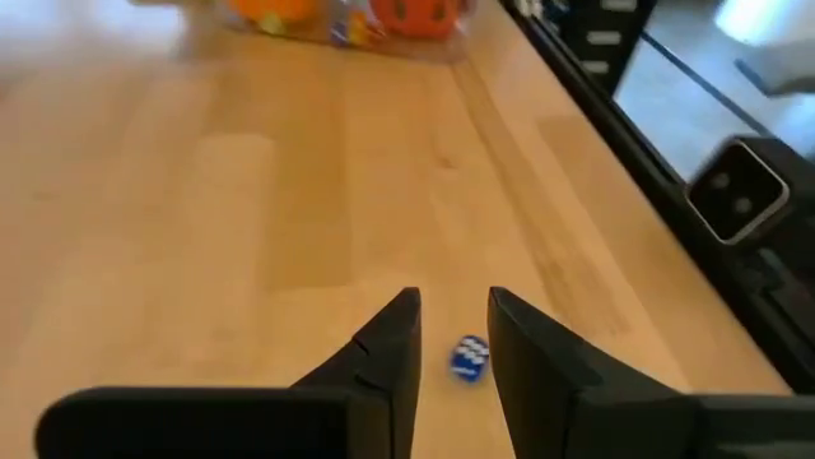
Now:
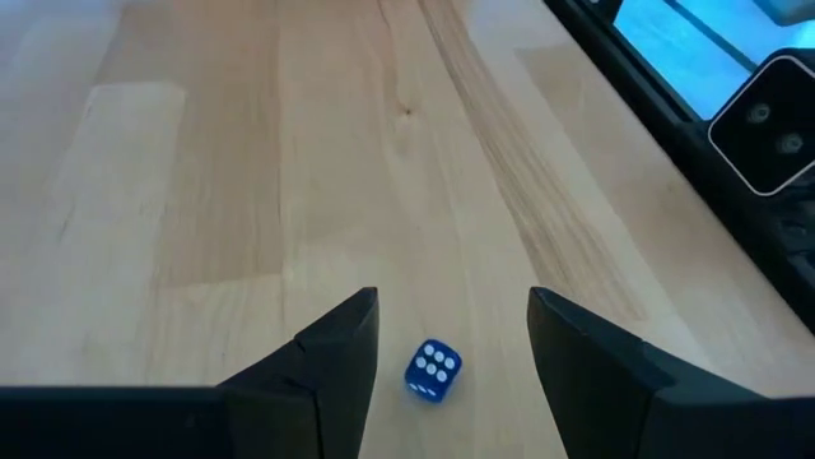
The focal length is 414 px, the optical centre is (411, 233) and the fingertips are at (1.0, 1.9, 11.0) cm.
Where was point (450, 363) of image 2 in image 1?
[485, 351]
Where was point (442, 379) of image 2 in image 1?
[478, 362]
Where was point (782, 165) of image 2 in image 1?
[738, 219]
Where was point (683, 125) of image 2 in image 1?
[668, 186]
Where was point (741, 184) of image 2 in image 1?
[710, 234]
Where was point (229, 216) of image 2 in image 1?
[312, 240]
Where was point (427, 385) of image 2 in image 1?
[466, 367]
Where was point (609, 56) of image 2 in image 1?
[610, 127]
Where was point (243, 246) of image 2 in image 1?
[324, 263]
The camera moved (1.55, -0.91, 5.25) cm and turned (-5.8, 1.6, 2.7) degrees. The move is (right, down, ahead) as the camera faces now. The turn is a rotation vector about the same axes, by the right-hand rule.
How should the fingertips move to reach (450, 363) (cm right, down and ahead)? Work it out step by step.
Same point in image 1: (485, 351)
Lens distortion: small
Corrected for the turn = (485, 351) rotated by (5.8, -1.6, -2.7) degrees = (476, 303)
Parallax in y = 303 - 363 = -60 px
Pixels from centre = 303 - 233 = 70 px
Depth = (focal length · move down - pixels from centre · move ahead) / parallax = (414 · (-0.91) - 70 · 5.25) / (-60) = (-376.74 - 367.5) / (-60) = -744.24 / (-60) = 12.4 cm
Right of the camera = (x - centre x) · depth / focal length = (450 - 411) · 12.4 / 414 = 1.2 cm
Down from the camera = (y - centre y) · depth / focal length = (363 - 233) · 12.4 / 414 = 3.9 cm
Offset = (right, down, depth) - fingertips = (1.2, 3.9, 12.4) - (1.0, 1.9, 11.0) = (0.2, 2.0, 1.4) cm
Would the fingertips close on that exact spot? no
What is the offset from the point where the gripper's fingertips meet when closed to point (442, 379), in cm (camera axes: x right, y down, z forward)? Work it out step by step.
Same point in image 1: (478, 362)
Lens distortion: small
Corrected for the turn = (478, 362) rotated by (5.8, -1.6, -2.7) degrees = (469, 314)
Parallax in y = 314 - 379 = -65 px
Pixels from centre = 314 - 233 = 81 px
Depth = (focal length · move down - pixels from centre · move ahead) / parallax = (414 · (-0.91) - 81 · 5.25) / (-65) = (-376.74 - 425.25) / (-65) = -801.99 / (-65) = 12.3 cm
Right of the camera = (x - centre x) · depth / focal length = (442 - 411) · 12.3 / 414 = 0.9 cm
Down from the camera = (y - centre y) · depth / focal length = (379 - 233) · 12.3 / 414 = 4.3 cm
Offset = (right, down, depth) - fingertips = (0.9, 4.3, 12.3) - (1.0, 1.9, 11.0) = (-0.1, 2.4, 1.3) cm
Would the fingertips close on that exact spot? no
